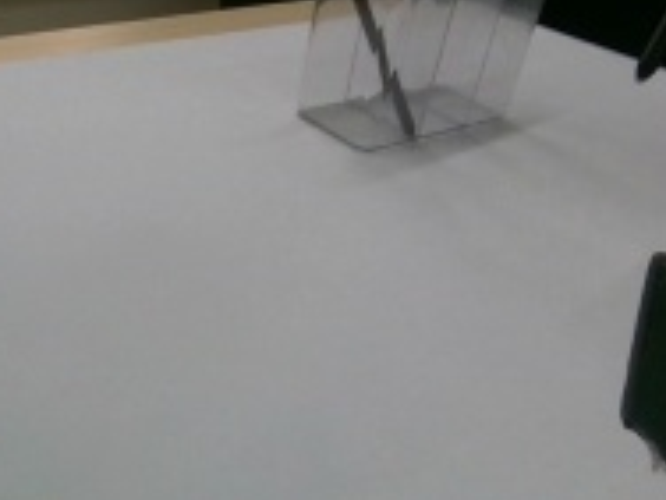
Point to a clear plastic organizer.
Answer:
[451, 33]

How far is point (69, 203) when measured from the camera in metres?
0.319

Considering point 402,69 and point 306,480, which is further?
point 402,69

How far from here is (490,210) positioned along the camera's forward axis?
38.9 centimetres

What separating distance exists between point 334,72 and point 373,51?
0.094 ft

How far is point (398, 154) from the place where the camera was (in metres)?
0.426

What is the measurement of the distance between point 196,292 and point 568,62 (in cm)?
43.5

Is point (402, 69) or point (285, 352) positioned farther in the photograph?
point (402, 69)

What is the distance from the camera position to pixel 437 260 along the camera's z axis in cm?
33.9

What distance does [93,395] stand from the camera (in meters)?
0.231

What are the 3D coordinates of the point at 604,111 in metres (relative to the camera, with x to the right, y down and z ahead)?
(0.173, -0.091, 0.539)

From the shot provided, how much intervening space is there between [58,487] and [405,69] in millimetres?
280

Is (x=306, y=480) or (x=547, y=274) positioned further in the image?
(x=547, y=274)

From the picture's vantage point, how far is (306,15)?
68.3 centimetres

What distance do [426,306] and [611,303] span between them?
0.082 m

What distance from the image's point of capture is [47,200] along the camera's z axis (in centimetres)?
31.9

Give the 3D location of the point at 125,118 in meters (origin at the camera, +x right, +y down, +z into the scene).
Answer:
(-0.112, -0.071, 0.402)

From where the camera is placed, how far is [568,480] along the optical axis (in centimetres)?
24.6
